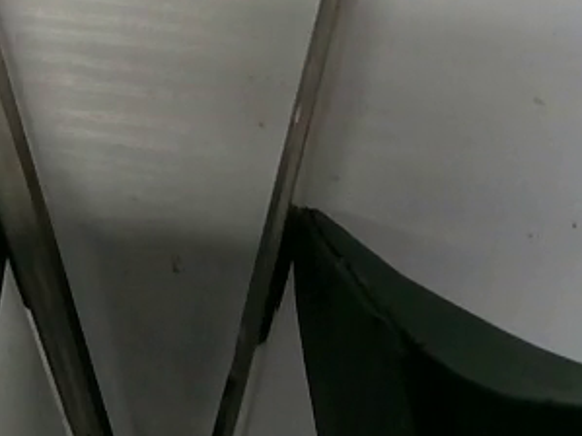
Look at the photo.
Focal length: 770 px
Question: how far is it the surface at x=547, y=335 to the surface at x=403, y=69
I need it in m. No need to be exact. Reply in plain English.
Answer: It comes to 0.06m.

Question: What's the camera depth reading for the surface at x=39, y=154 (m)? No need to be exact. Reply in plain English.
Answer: About 0.14m from the camera.

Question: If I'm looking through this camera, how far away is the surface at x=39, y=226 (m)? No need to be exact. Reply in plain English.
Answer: I'd say 0.15m.

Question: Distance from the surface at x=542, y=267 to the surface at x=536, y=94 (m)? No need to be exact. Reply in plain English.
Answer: Somewhere around 0.03m.

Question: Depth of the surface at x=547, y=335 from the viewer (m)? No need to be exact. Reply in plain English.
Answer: About 0.16m.

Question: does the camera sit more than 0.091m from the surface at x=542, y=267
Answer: Yes.

